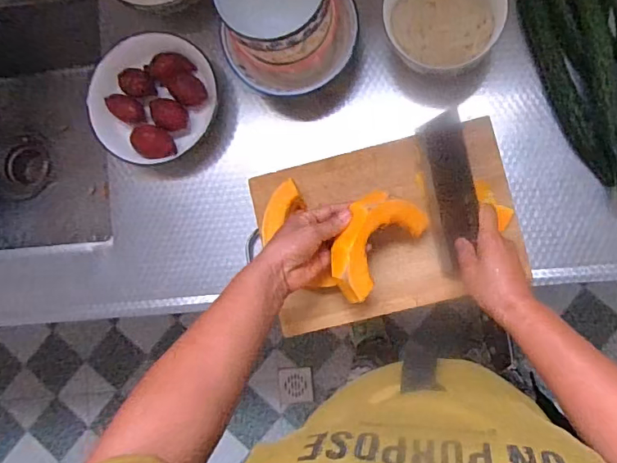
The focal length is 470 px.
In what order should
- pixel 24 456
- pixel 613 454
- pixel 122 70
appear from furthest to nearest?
pixel 24 456
pixel 122 70
pixel 613 454

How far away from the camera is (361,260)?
1.765 feet

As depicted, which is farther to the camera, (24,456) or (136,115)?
(24,456)

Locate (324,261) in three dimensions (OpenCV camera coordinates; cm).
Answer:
(2.0, 3.5, 56.0)

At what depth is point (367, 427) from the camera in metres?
0.298

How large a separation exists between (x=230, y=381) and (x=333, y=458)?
0.182 meters

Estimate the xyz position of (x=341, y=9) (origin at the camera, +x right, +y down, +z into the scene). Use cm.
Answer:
(4.4, -28.4, 61.1)

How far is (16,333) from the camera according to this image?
1652mm

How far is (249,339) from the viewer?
0.461 metres

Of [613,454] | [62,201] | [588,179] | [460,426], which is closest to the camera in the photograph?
[460,426]

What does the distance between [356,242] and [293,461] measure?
0.943 feet

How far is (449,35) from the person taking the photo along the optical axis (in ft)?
1.887

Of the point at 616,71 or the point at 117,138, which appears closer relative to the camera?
the point at 616,71

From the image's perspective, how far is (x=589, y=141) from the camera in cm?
56.0

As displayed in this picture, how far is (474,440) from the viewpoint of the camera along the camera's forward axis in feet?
0.904

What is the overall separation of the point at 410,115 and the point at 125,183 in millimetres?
408

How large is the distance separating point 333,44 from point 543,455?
54.0cm

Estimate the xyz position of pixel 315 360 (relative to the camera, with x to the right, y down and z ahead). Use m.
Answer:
(0.027, 0.388, 1.434)

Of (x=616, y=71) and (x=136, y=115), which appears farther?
(x=136, y=115)

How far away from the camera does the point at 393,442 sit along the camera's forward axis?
28.2 centimetres

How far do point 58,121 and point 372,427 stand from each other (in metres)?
0.950

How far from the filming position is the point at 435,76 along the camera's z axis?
0.581m

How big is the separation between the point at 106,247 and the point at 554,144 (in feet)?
2.062
